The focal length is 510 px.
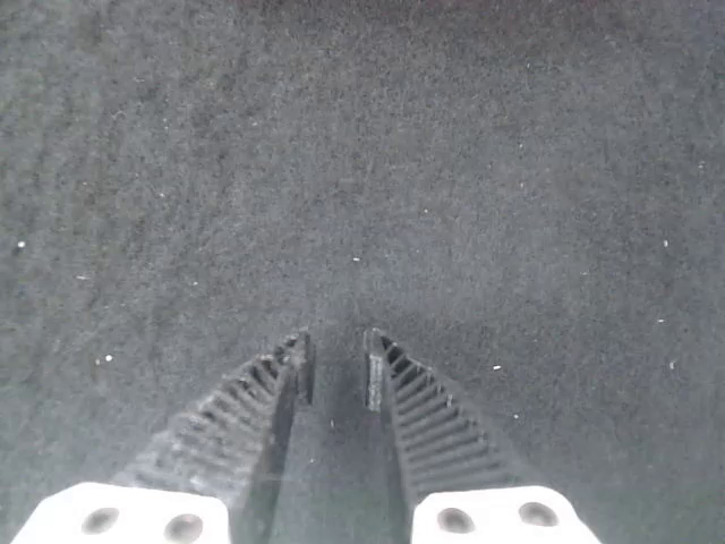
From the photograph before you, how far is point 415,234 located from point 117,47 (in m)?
0.11

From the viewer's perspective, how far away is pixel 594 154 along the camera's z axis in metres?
0.17

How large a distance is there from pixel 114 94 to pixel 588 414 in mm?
183

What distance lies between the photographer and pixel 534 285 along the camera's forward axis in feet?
0.55

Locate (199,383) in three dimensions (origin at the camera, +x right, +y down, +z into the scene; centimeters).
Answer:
(-4.9, 3.6, 16.1)

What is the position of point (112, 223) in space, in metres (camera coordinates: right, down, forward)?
(-0.076, -0.014, 0.162)

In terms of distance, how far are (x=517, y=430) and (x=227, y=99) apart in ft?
0.46

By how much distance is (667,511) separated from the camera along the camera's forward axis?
165 millimetres

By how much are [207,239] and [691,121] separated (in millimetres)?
164

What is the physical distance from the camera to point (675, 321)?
16.8cm

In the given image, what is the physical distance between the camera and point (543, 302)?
167 millimetres

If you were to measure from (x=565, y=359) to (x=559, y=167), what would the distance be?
0.206 feet

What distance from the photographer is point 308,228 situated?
0.540 feet

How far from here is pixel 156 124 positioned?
0.539 feet

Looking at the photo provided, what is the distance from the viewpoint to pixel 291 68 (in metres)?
0.17

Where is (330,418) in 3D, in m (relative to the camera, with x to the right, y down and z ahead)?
(-0.008, 0.048, 0.163)

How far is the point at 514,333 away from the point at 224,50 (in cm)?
13.1

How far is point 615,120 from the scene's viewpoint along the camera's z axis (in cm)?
17.1
